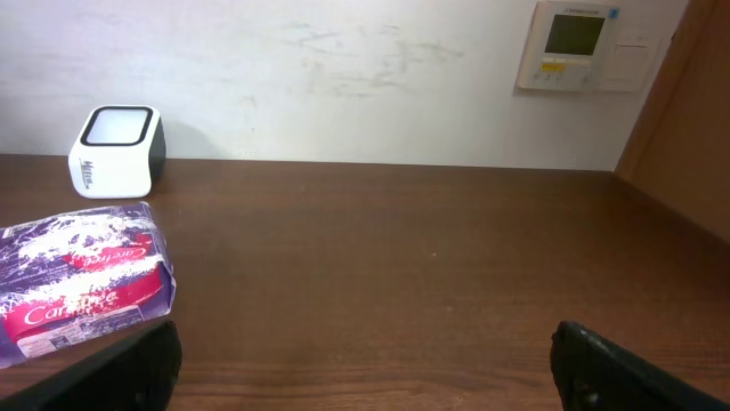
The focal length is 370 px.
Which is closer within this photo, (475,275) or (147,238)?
(147,238)

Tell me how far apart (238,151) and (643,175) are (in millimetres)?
710

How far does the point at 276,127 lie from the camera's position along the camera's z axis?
599 mm

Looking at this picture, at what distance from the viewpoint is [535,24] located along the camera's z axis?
56.4 cm

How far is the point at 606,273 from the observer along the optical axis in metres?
0.419

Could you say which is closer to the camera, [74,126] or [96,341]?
[96,341]

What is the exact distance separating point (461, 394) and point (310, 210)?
0.291m

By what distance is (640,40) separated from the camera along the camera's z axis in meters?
0.594

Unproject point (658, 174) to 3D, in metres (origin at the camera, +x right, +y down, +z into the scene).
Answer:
(0.510, -0.051, 0.628)

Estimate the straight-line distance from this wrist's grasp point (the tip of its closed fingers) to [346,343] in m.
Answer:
0.223

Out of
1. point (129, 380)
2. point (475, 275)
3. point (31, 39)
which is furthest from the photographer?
point (31, 39)

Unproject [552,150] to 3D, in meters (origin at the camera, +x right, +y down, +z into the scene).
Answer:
(0.350, -0.099, 0.676)

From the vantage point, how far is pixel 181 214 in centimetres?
45.7

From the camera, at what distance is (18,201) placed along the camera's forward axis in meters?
0.452

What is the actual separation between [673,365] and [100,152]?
0.631 m

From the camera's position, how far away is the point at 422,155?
65.1cm

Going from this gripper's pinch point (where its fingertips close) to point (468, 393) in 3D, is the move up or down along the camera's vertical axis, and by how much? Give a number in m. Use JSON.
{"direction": "down", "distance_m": 0.105}

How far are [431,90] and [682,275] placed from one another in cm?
41.0

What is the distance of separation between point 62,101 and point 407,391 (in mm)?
623

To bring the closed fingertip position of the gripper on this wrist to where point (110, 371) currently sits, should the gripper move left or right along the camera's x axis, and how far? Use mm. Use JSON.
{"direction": "left", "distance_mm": 48}

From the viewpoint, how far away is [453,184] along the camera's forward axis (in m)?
0.597

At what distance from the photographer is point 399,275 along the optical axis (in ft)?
1.265

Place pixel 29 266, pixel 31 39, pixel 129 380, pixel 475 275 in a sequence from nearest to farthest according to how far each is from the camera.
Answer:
1. pixel 129 380
2. pixel 29 266
3. pixel 475 275
4. pixel 31 39

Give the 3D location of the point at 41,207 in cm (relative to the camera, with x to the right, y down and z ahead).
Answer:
(-38.9, 0.4, 44.5)

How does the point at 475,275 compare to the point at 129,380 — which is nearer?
the point at 129,380

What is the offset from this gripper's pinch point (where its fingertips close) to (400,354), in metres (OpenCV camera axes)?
(0.032, 0.086, 0.203)

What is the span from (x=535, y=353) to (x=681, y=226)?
0.404m
